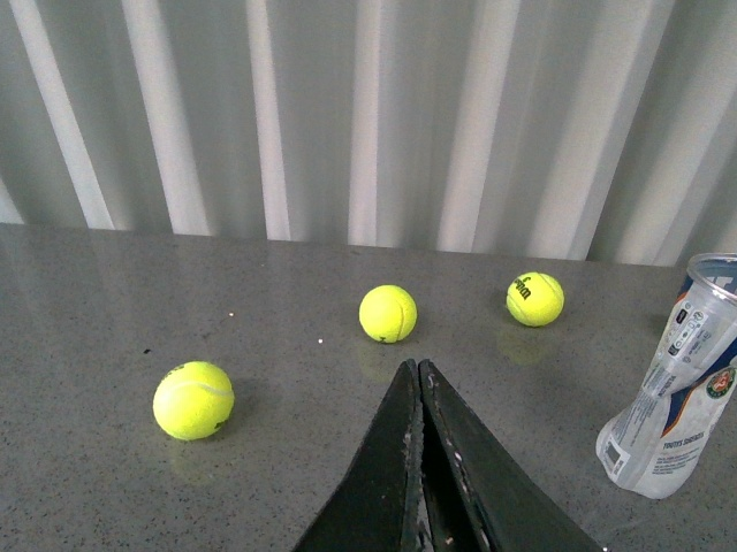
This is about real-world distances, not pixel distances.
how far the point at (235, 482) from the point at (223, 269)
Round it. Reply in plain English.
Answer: Just about 36 cm.
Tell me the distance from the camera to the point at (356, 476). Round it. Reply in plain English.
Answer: 7 cm or so.
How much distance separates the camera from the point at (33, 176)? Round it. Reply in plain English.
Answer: It's about 74 cm away.
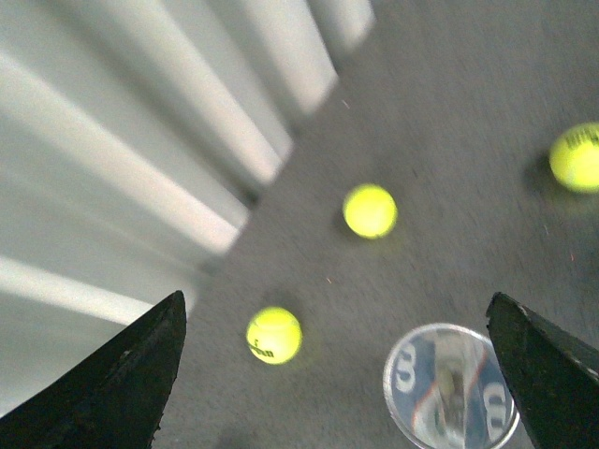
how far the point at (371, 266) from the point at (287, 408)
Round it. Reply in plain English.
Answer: Just about 22 cm.
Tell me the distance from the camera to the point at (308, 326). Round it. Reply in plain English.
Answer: 53 cm or so.
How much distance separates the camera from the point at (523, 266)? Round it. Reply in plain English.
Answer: It's about 45 cm away.
